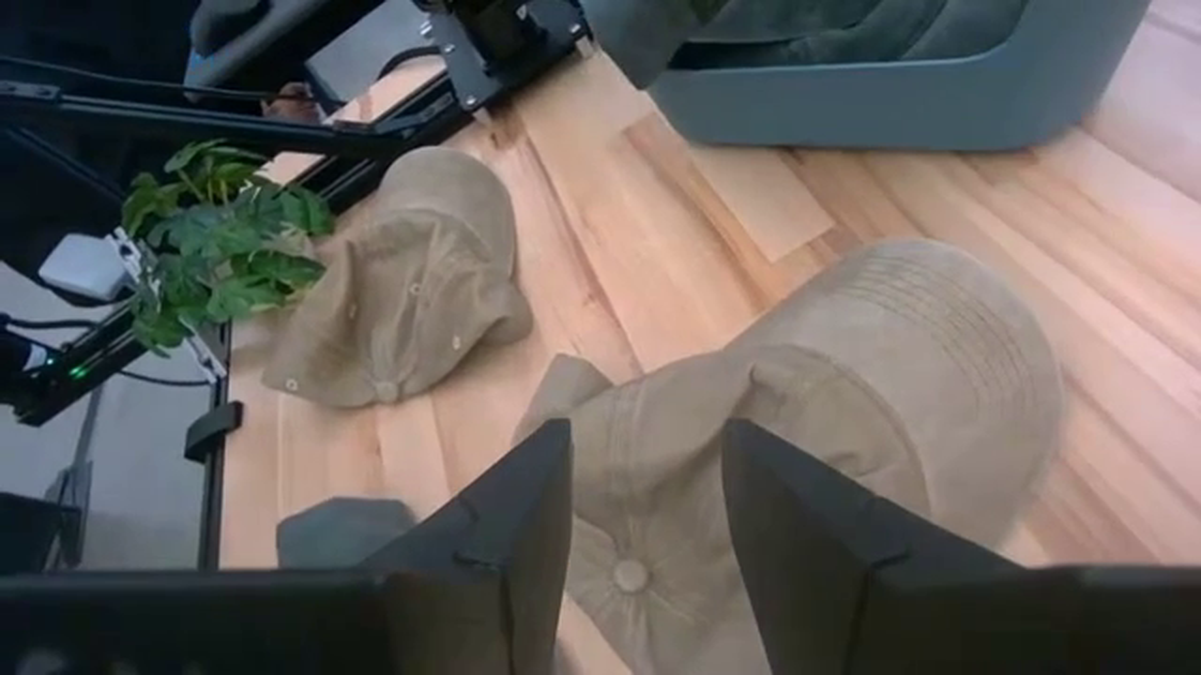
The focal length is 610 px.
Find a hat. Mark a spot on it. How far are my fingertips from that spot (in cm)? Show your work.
Where the fingertips would meet: at (655, 445), depth ≈ 10.9 cm
Hat: at (415, 297), depth ≈ 40.5 cm
Forward = object depth - fingertip depth = 40.5 - 10.9 = 29.6 cm
Right of the fingertips ≈ -13.1 cm
Down from the fingertips ≈ -4.8 cm
Distance = √(forward² + right² + down²) = √(29.6² + (-13.1)² + (-4.8)²) = 32.7 cm
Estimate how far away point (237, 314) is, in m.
0.425
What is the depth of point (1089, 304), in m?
0.266
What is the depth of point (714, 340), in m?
0.339
